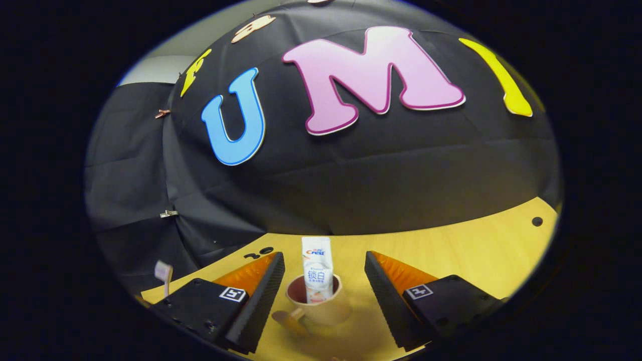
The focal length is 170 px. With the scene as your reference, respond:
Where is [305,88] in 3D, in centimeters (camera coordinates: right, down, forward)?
(-3.6, -24.8, 30.6)

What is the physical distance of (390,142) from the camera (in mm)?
301

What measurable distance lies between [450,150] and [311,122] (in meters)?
0.317

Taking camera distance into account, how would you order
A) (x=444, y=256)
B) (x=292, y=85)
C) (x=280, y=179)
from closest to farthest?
(x=444, y=256) < (x=292, y=85) < (x=280, y=179)

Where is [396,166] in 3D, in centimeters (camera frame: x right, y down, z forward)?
(16.2, -4.7, 32.0)

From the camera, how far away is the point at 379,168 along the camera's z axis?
33.7 cm

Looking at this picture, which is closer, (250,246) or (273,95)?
(273,95)

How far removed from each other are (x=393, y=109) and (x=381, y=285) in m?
0.325

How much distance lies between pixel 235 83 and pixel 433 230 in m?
0.754

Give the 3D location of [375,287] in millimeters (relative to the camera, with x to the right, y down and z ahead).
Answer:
(44, 93, 100)

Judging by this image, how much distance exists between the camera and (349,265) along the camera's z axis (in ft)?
1.071

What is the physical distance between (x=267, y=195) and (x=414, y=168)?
430 millimetres

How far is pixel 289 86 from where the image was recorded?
0.315m

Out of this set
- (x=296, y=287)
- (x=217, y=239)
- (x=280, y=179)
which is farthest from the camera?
(x=217, y=239)

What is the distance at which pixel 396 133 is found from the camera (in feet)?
0.942

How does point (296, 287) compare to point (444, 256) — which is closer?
point (296, 287)

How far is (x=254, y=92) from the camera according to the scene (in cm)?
34.5

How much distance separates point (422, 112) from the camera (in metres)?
0.246

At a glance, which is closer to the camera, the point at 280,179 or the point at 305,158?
the point at 305,158

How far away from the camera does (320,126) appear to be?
0.333 m

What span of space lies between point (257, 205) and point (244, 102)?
0.392 m

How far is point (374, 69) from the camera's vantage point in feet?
0.786

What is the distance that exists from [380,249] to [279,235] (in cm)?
39.2
